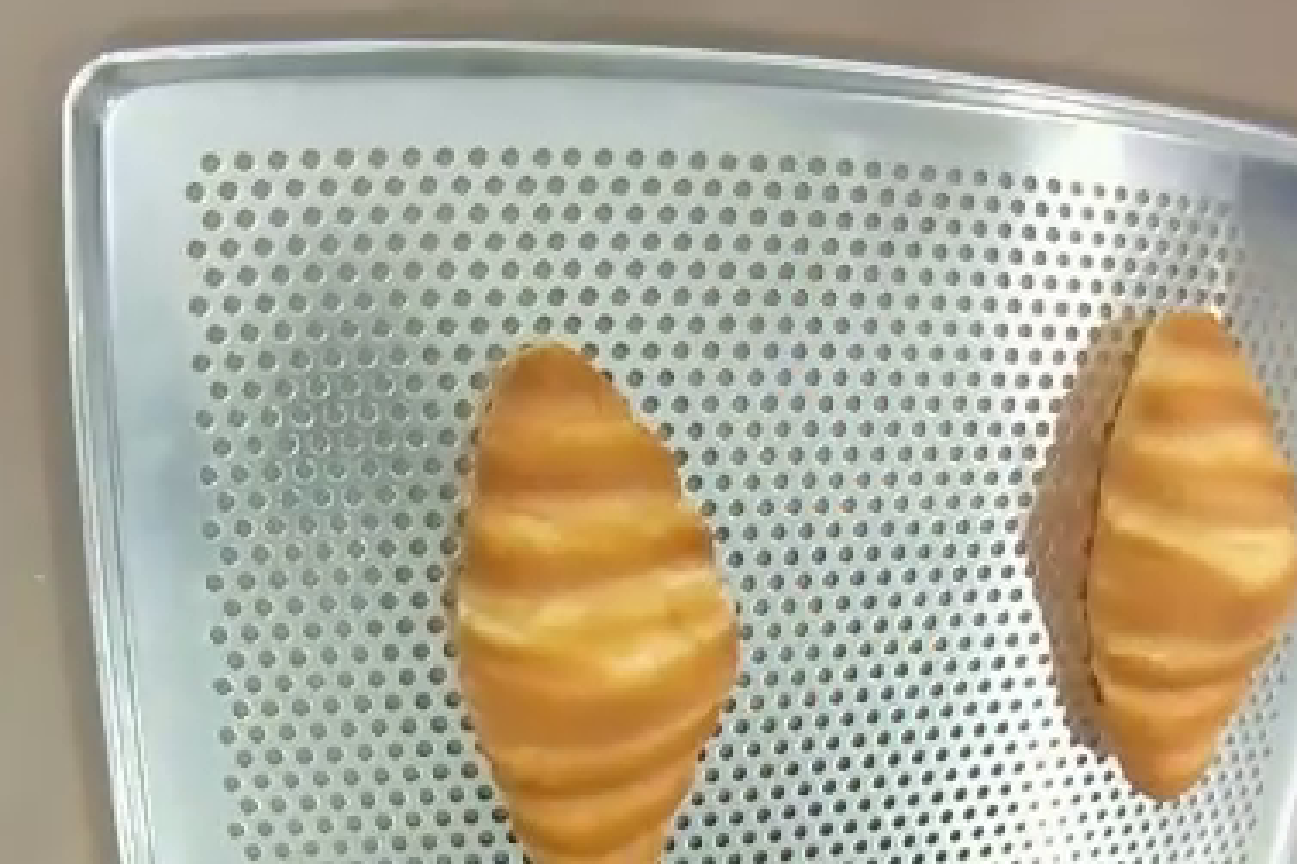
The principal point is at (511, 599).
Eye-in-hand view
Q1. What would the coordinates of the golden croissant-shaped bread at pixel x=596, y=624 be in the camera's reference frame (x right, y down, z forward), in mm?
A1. (19, 6, 280)

